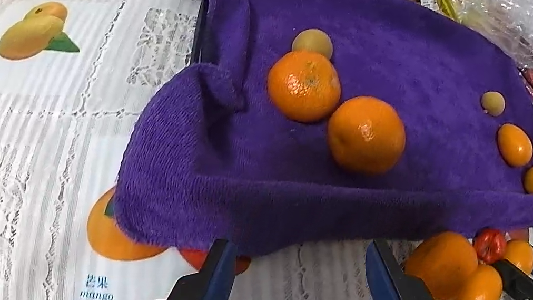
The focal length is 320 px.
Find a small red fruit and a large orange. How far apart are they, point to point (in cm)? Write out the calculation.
Small red fruit: pixel (489, 245), depth ≈ 18.8 cm
Large orange: pixel (304, 88), depth ≈ 16.9 cm
Offset across the image ≈ 15.7 cm
Depth offset = 18.8 - 16.9 = 1.9 cm
Total distance = √(offset across the image² + depth offset²) = √(15.7² + 1.9²) = 15.8 cm
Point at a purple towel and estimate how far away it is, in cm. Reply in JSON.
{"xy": [225, 150], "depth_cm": 16.4}
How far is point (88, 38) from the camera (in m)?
0.173
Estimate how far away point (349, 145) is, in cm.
16.2
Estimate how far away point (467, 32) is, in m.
0.299
